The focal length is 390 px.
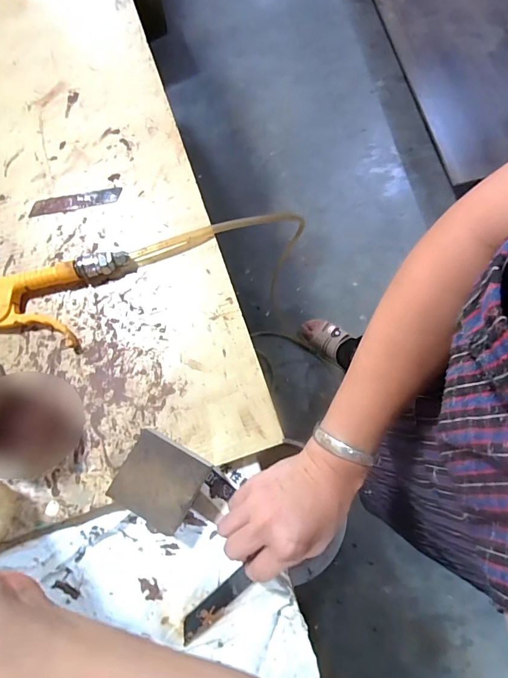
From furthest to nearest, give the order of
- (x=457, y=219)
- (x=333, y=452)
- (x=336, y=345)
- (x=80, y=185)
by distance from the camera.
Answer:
(x=336, y=345), (x=80, y=185), (x=333, y=452), (x=457, y=219)

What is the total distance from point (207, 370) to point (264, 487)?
12.5 centimetres

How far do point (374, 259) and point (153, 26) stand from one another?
134.7cm

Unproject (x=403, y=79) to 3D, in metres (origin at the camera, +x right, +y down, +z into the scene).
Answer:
(0.606, -1.051, 1.566)

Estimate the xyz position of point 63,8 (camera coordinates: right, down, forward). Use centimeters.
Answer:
(-24.6, -42.8, 50.3)

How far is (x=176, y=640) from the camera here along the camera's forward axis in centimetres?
34.0

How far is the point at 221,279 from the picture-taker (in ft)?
1.344

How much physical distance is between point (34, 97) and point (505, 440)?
585 millimetres

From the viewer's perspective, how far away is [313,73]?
1.626 meters

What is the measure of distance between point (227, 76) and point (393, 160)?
752 mm

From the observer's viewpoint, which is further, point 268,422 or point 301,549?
point 268,422

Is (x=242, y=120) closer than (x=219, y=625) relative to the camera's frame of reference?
No

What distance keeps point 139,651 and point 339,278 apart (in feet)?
4.218

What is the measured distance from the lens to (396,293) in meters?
0.282

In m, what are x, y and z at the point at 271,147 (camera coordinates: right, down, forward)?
(0.068, -0.758, 1.527)

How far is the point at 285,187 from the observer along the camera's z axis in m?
1.520

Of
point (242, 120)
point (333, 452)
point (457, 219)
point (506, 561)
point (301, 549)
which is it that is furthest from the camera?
point (242, 120)

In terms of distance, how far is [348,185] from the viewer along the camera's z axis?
150.4 cm

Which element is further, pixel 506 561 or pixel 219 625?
pixel 219 625

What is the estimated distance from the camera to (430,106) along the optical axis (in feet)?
4.918

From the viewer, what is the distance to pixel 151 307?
0.402 meters

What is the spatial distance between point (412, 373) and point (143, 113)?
42.0cm

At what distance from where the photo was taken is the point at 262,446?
14.55 inches
